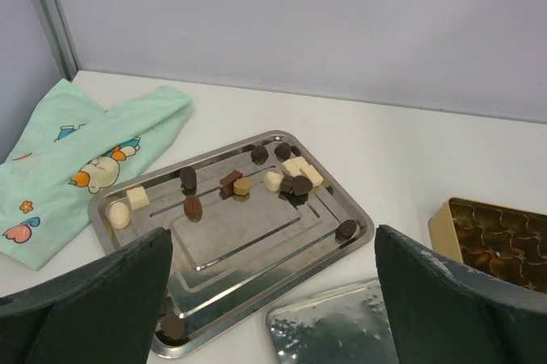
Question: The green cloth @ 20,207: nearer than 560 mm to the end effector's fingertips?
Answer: Yes

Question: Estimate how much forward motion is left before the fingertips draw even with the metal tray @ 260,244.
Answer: About 169 mm

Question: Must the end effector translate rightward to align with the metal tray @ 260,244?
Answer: No

